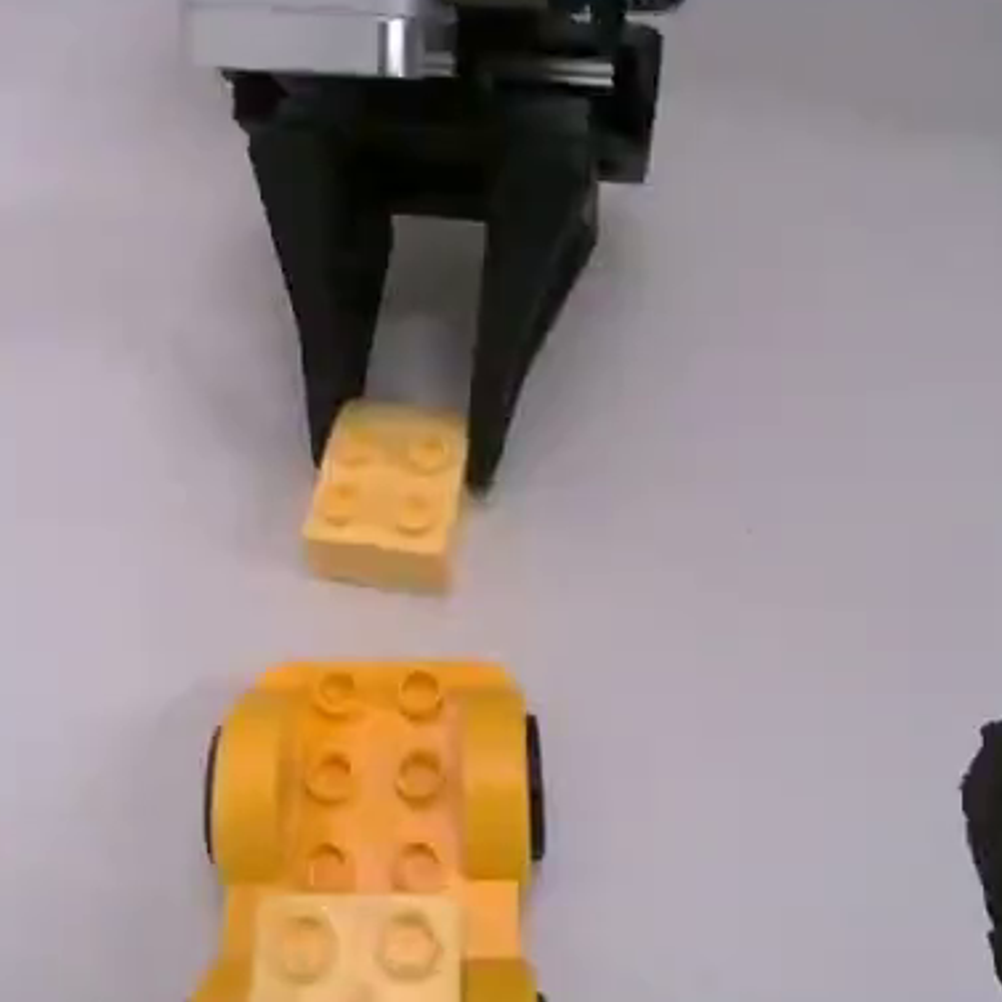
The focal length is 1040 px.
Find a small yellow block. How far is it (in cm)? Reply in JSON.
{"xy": [392, 477], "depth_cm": 23.4}
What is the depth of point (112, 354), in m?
0.285
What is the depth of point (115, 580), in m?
0.241
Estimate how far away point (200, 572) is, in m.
0.242
